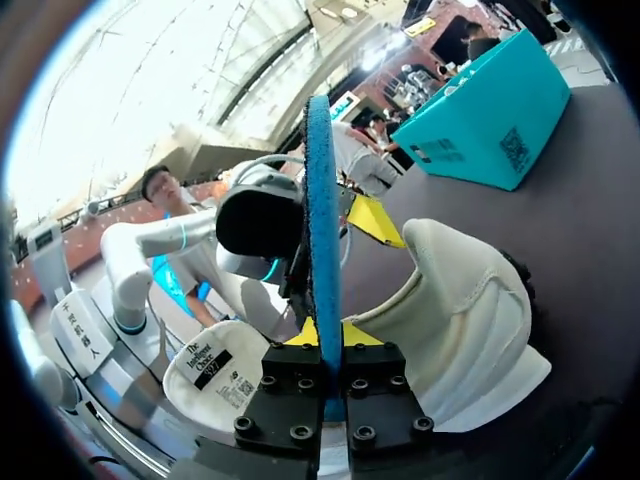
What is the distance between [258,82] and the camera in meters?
4.407

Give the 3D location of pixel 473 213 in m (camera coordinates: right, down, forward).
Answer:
(0.189, -0.044, 0.240)

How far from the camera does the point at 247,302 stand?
0.809 metres

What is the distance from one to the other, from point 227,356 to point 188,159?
6007mm

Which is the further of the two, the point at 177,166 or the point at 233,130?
the point at 233,130

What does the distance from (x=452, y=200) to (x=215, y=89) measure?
6.204 m

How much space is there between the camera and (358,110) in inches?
234.38

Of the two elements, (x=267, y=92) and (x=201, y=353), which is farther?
(x=267, y=92)

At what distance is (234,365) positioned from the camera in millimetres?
115

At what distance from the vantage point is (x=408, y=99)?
3.759 m

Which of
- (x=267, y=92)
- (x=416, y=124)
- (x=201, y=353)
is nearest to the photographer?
(x=201, y=353)

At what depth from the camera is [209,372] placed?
0.337 ft

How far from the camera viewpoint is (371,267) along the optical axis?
1.361 ft

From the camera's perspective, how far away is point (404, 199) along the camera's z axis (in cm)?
53.0

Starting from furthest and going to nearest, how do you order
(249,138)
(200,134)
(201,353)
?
(249,138) → (200,134) → (201,353)

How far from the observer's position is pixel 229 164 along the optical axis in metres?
5.604

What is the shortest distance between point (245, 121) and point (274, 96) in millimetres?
1203

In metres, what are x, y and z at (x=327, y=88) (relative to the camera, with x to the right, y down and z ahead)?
(-0.248, -5.446, 5.796)

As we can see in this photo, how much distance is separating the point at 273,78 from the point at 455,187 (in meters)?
6.738

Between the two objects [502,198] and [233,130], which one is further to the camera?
[233,130]

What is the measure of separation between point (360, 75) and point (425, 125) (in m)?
7.554

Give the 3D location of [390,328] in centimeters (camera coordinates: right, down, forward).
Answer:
(3.5, 5.2, 12.4)

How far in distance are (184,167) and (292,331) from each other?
5838 mm
